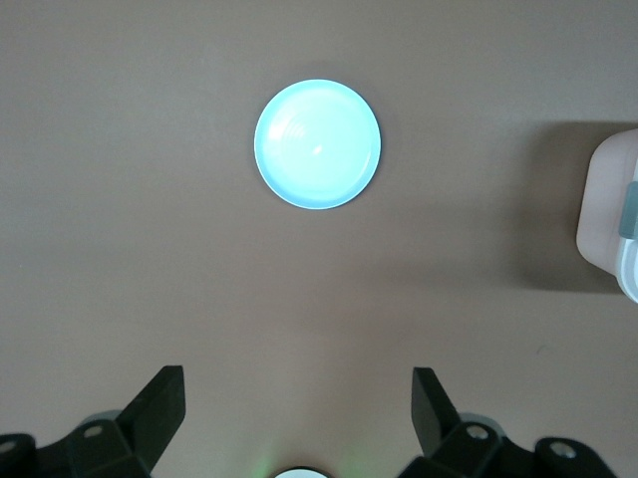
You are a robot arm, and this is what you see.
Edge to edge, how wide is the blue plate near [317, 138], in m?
0.185 metres.
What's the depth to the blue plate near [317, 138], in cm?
57.2 centimetres.
